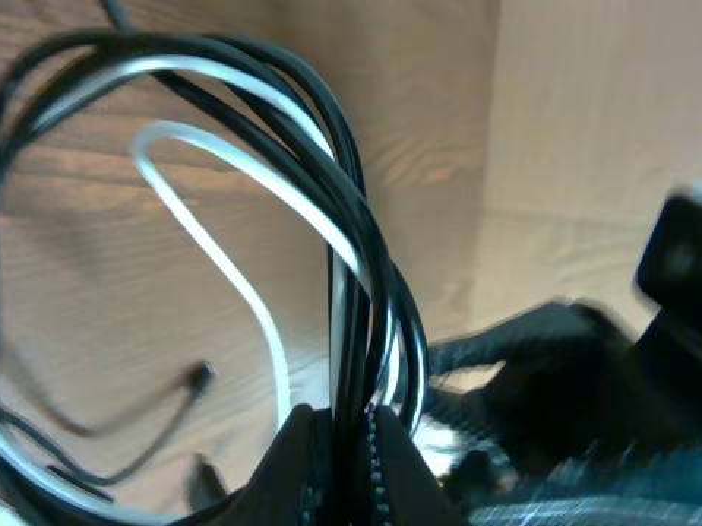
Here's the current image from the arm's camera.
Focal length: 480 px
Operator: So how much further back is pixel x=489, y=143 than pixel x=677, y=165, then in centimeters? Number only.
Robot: 12.9
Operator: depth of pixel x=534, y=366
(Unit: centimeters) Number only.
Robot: 17.9
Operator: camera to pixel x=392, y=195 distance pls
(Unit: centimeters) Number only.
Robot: 54.4
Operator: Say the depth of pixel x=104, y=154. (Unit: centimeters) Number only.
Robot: 24.6
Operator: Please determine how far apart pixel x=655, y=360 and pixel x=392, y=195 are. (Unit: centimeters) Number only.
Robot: 39.7
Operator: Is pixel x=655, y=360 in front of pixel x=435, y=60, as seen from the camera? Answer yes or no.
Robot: Yes.
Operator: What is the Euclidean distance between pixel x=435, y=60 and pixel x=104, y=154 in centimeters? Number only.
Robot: 45.5
